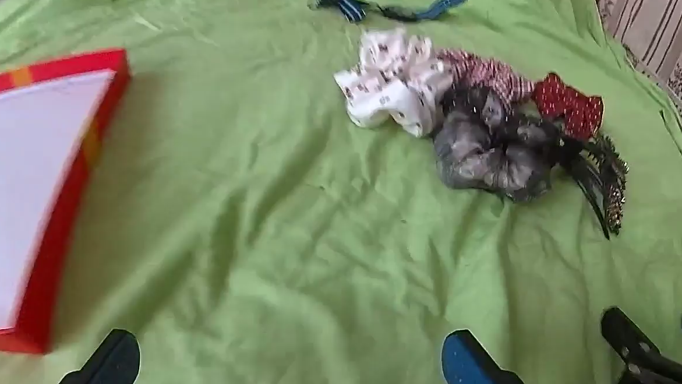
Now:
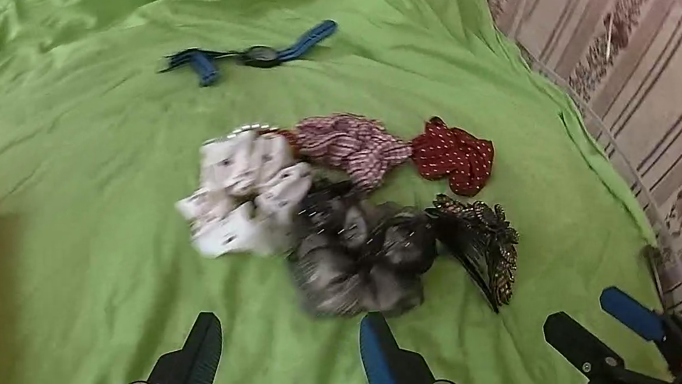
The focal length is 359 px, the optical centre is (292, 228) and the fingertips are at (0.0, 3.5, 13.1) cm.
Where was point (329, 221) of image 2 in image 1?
[470, 105]
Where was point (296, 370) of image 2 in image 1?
[434, 225]
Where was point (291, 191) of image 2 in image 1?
[437, 80]
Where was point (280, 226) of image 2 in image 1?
[427, 105]
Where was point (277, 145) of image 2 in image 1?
[427, 44]
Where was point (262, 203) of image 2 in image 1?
[413, 85]
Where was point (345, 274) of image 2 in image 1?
[484, 148]
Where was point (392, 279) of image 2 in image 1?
[525, 155]
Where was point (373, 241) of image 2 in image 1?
[509, 121]
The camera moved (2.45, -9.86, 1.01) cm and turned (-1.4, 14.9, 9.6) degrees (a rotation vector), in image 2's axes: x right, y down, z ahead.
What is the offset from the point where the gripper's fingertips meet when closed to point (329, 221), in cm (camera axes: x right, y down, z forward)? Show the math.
Match in image 1: (470, 105)
Lens distortion: too large to triangulate
Estimated depth ~ 21.7 cm
Right of the camera = (x - centre x) * depth / focal length = (329 - 292) * 21.7 / 359 = 2.2 cm
Down from the camera = (y - centre y) * depth / focal length = (221 - 228) * 21.7 / 359 = -0.4 cm
From the fingertips = (right, down, depth) - fingertips = (2.2, -0.4, 21.7) - (0.0, 3.5, 13.1) = (2.2, -3.9, 8.6) cm
Between the fingers? no
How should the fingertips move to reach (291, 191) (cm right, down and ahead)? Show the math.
Match in image 1: (437, 80)
Lens distortion: too large to triangulate
Estimated depth ~ 23.1 cm
Right of the camera = (x - centre x) * depth / focal length = (291 - 292) * 23.1 / 359 = -0.1 cm
Down from the camera = (y - centre y) * depth / focal length = (191 - 228) * 23.1 / 359 = -2.4 cm
From the fingertips = (right, down, depth) - fingertips = (-0.1, -2.4, 23.1) - (0.0, 3.5, 13.1) = (-0.1, -5.9, 10.0) cm
Between the fingers? no
